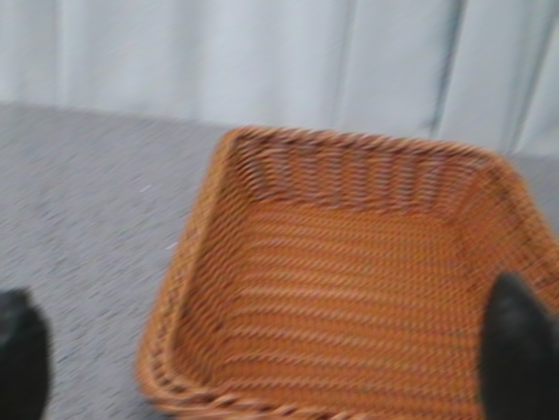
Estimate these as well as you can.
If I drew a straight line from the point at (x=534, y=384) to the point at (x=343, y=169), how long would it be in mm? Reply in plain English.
From the point at (x=534, y=384) to the point at (x=343, y=169) it is 489 mm.
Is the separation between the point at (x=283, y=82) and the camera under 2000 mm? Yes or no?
yes
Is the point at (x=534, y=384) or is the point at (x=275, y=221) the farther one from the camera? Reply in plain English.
Between the point at (x=534, y=384) and the point at (x=275, y=221), the more distant from the lens is the point at (x=275, y=221).
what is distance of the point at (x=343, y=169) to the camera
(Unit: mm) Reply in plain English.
The distance from the camera to the point at (x=343, y=169) comes out to 575 mm.
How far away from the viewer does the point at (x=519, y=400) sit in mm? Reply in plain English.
Measured from the camera, the point at (x=519, y=400) is 94 mm away.
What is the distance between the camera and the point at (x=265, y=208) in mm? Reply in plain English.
In camera coordinates, the point at (x=265, y=208) has a depth of 567 mm.
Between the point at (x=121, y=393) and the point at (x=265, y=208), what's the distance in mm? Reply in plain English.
A straight line from the point at (x=121, y=393) to the point at (x=265, y=208) would be 233 mm long.
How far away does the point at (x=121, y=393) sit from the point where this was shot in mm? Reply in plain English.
The range from the camera to the point at (x=121, y=393) is 373 mm.
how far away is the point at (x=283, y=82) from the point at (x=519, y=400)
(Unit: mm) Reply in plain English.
The estimated distance from the point at (x=283, y=82) to the point at (x=519, y=400) is 668 mm.
